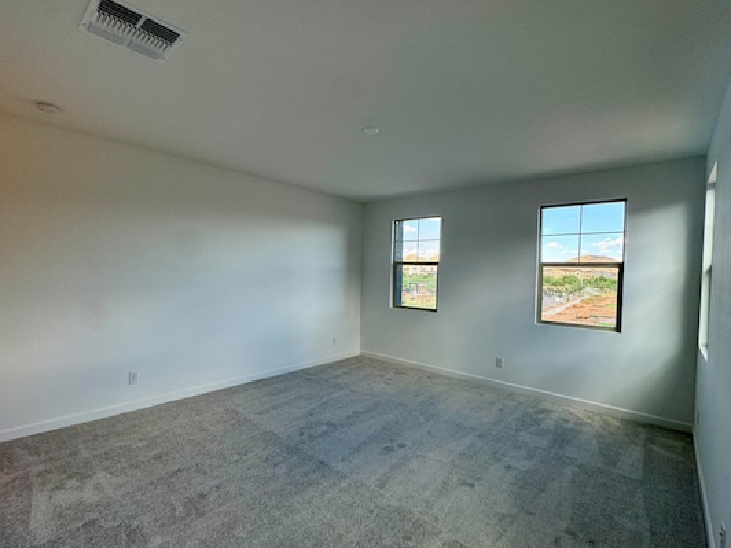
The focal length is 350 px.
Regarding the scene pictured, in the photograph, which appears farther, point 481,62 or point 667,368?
point 667,368

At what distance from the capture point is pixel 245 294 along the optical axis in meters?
4.25

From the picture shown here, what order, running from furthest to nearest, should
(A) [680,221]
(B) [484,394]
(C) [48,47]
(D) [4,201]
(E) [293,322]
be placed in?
(E) [293,322] → (B) [484,394] → (A) [680,221] → (D) [4,201] → (C) [48,47]

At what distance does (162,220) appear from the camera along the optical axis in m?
3.54

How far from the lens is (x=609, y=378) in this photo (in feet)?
11.8

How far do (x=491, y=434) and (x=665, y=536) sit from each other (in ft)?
4.16

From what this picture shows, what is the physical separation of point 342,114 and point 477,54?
1039 millimetres

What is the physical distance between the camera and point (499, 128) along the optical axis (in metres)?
2.75

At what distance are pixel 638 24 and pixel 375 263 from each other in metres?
4.29

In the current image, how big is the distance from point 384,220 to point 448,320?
6.09 ft

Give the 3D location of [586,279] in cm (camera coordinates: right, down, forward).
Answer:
(235, 7, 383)

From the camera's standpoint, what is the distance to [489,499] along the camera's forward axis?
2.18 meters

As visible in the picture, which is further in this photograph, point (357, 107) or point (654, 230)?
point (654, 230)

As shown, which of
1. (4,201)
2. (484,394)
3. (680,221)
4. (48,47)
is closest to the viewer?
(48,47)

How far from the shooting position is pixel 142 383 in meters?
3.40

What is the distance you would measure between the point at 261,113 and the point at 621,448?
3827mm

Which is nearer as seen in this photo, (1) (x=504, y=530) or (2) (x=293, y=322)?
(1) (x=504, y=530)

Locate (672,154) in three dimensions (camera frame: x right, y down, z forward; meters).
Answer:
(2.73, -1.06, 3.22)

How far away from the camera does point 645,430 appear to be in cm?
322

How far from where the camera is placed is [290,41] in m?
1.77

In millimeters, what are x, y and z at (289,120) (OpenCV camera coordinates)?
(-577, -1152, 2678)

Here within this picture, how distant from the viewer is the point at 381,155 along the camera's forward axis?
11.4 ft

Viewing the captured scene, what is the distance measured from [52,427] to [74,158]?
2.28 m
